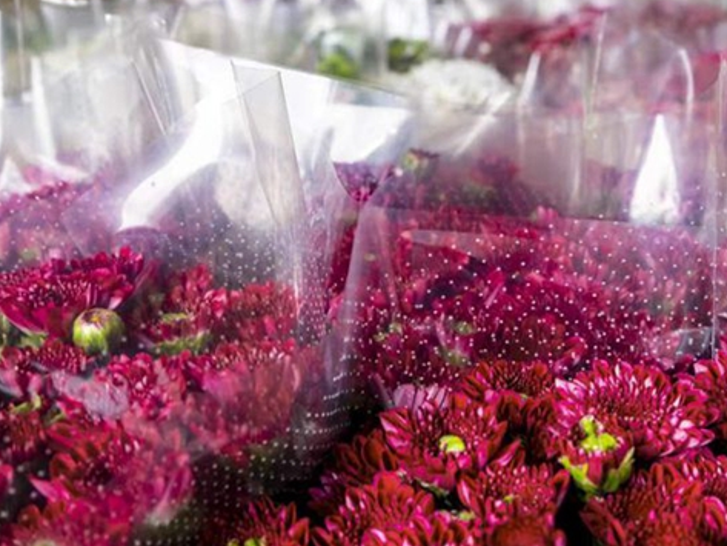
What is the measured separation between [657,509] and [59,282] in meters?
0.36

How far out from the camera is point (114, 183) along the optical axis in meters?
0.76

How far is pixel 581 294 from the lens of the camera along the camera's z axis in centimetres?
67

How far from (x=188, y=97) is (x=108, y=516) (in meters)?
0.41

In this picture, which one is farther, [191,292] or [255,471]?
[191,292]

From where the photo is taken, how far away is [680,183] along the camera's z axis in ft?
2.73

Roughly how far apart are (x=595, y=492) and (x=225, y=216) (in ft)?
1.01

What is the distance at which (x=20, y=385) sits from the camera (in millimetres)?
582

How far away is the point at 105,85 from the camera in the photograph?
934mm

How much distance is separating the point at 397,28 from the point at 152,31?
1.05 metres

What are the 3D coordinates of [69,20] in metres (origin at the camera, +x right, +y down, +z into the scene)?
(-0.33, -0.29, 1.28)

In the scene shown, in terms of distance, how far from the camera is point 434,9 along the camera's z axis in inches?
75.0

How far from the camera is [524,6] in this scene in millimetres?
2133

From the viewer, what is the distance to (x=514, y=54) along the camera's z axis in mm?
1712

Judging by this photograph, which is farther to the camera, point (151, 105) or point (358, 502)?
point (151, 105)

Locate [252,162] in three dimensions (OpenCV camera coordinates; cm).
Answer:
(-7, -7, 66)

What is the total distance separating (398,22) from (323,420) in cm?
137

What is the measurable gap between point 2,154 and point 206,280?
0.50 m

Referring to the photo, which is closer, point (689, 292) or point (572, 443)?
point (572, 443)

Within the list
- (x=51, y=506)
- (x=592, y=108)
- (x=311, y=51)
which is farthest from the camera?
(x=311, y=51)

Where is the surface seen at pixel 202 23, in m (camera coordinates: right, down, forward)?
(-0.24, -0.38, 1.69)

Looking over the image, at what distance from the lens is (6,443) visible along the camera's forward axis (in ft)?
1.69

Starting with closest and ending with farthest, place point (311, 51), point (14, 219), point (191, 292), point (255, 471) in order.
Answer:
point (255, 471)
point (191, 292)
point (14, 219)
point (311, 51)
